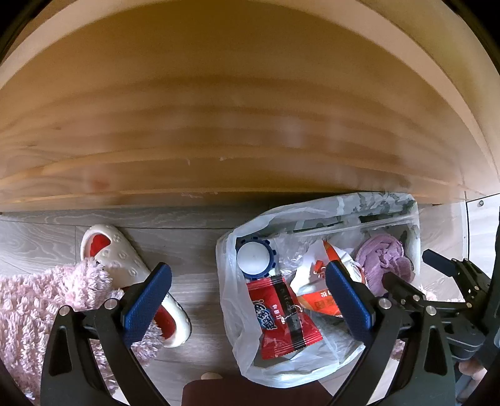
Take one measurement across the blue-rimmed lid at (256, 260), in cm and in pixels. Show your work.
Physical span ≈ 5.0 cm
Opposite edges: (256, 239), (256, 279)
Apparent span = 279 - 239 = 40 px
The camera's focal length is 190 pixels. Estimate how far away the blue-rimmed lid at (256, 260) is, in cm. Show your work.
Depth = focal length × physical span / apparent span = 190 × 5.0 / 40 = 23.8 cm
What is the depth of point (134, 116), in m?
0.056
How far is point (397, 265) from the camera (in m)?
0.177
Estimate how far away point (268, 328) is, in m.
0.182
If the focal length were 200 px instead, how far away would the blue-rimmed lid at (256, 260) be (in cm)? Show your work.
Depth = focal length × physical span / apparent span = 200 × 5.0 / 40 = 25.0 cm
